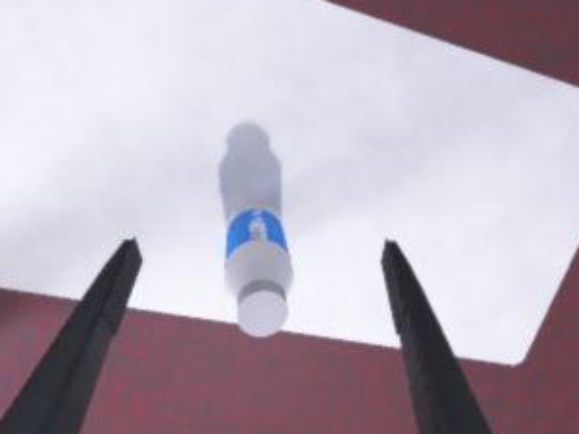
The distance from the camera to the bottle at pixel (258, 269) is 25.4 centimeters.
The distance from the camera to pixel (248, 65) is 29.8 centimeters.
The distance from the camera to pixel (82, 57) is 28.3 centimeters.
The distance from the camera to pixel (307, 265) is 37.2 centimeters.
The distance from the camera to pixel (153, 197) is 33.0 centimeters.
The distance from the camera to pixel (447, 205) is 36.6 centimeters.
